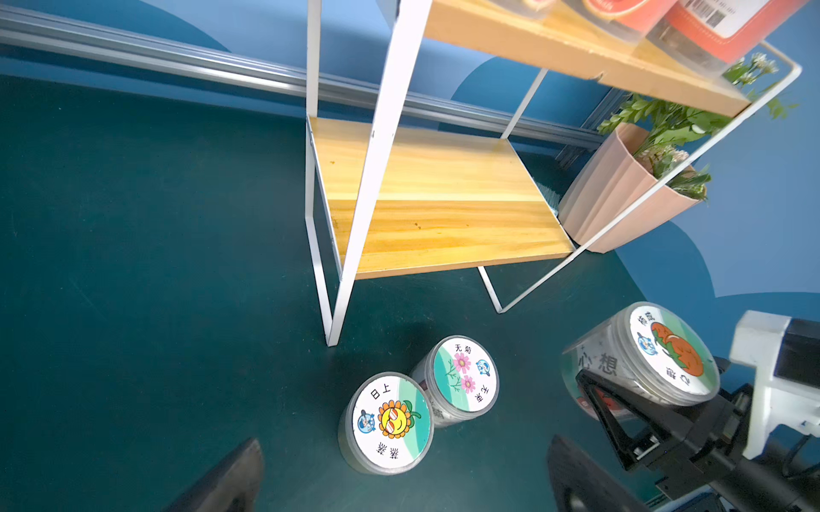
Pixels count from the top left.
how wide would u say the sunflower lid at column 391, row 413 is
Answer in centimeters.
7.1 centimetres
